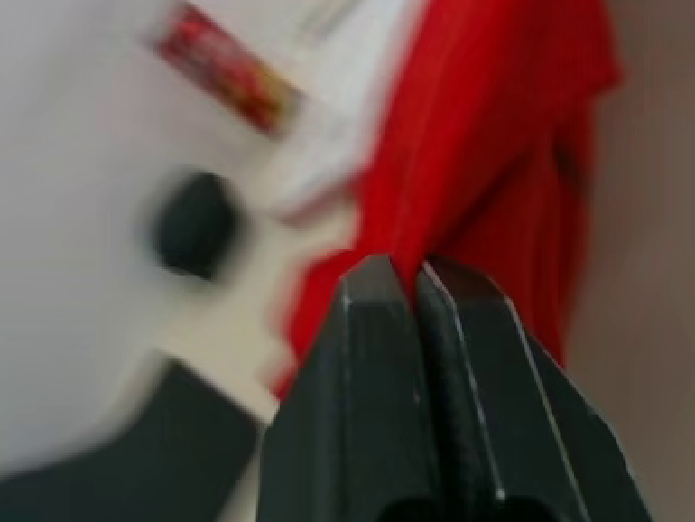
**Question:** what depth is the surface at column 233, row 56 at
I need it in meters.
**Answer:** It's roughly 0.625 m from the lens.

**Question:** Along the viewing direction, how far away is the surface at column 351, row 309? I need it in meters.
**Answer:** Depth: 0.074 m.

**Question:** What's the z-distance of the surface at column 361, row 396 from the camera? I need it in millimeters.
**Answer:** Somewhere near 65 mm.

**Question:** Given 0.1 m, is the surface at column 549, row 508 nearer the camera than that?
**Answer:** yes

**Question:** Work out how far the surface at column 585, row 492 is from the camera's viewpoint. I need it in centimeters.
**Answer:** Close to 6.0 cm.

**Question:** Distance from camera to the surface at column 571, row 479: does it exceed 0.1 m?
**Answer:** no

